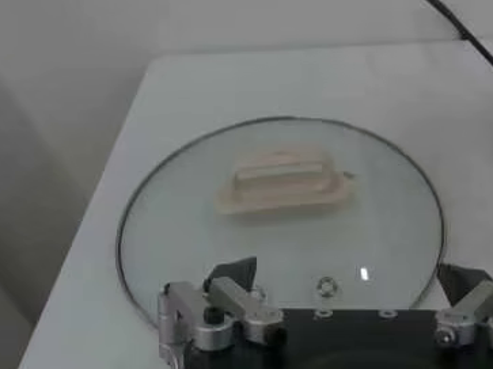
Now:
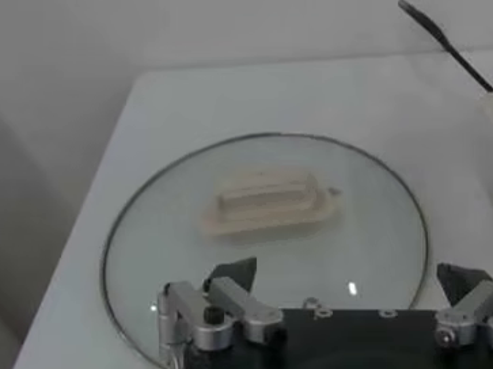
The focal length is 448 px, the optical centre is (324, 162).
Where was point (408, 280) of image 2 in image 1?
[422, 264]
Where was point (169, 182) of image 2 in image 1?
[183, 163]
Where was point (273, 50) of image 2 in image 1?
[287, 36]
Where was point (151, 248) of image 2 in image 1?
[166, 227]
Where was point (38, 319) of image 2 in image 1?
[55, 294]
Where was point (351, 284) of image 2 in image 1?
[363, 269]
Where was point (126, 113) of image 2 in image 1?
[141, 96]
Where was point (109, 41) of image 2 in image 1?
[124, 24]
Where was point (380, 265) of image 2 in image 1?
[396, 247]
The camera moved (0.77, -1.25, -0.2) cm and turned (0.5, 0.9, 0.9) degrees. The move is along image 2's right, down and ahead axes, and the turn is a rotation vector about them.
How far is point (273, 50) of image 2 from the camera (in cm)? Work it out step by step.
Match in image 1: (287, 36)
Lens distortion: small
Without the rotation = (287, 36) rotated by (-0.5, -0.9, -0.9) degrees = (278, 41)
Parallax in y = 41 − 50 = -9 px, too small to triangulate
Depth ≈ 62.0 cm
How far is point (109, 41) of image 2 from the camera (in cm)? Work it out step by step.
Match in image 1: (124, 24)
Lens distortion: small
Without the rotation = (124, 24) rotated by (-0.5, -0.9, -0.9) degrees = (114, 31)
Parallax in y = 31 − 41 = -10 px
Pixels from centre = 31 − 162 = -131 px
Depth = (focal length × move down − pixels from centre × move ahead) ÷ parallax = (448 × (-1.25) − (-131) × (-0.2)) ÷ (-10) = (-560 − 26.2) ÷ (-10) = -586.2 ÷ (-10) = 58.6 cm
